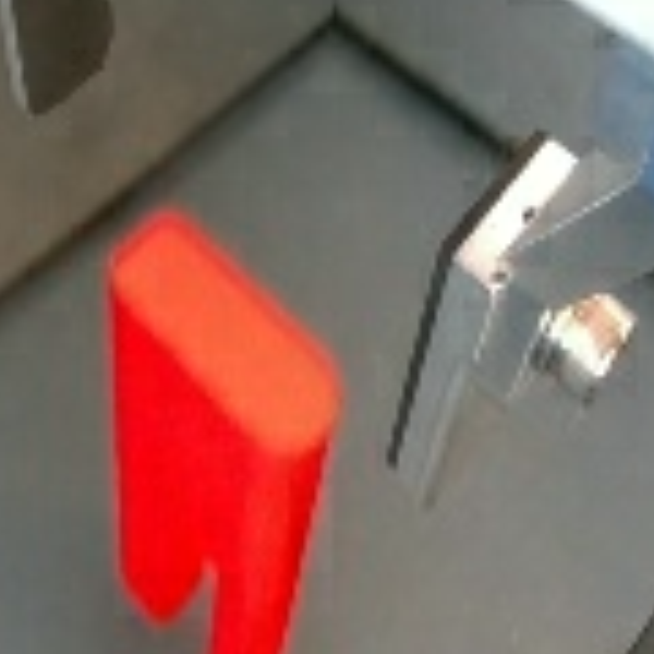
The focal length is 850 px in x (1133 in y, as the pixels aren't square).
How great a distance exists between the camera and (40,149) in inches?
11.55

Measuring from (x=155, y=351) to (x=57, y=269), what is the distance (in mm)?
147

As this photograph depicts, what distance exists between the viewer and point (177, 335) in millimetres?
168

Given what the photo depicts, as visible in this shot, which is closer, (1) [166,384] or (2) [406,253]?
(1) [166,384]

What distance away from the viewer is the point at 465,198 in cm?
35.4

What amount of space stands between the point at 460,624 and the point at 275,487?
0.115 meters

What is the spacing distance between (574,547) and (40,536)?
0.550 ft

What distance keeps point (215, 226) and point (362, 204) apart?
59 mm

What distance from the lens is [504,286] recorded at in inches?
4.43

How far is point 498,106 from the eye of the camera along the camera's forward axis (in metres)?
0.362

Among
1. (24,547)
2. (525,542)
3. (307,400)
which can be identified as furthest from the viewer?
(525,542)

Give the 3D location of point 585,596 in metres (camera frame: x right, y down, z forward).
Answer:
(0.078, 0.063, 0.273)

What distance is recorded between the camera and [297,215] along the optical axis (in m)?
0.336

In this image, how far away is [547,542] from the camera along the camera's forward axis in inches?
11.04

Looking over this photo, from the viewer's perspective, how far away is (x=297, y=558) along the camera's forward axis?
0.190 m

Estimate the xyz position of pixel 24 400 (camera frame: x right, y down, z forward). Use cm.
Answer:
(-10.1, 1.8, 27.3)

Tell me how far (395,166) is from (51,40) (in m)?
0.222

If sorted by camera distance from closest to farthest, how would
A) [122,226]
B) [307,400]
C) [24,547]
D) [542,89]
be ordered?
[307,400] < [24,547] < [122,226] < [542,89]

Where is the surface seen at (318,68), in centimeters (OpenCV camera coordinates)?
(-0.5, -8.5, 38.3)

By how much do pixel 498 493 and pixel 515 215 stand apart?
18.2cm

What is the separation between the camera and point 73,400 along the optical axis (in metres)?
0.276

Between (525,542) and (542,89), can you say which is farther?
(542,89)

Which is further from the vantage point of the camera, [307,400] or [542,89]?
[542,89]
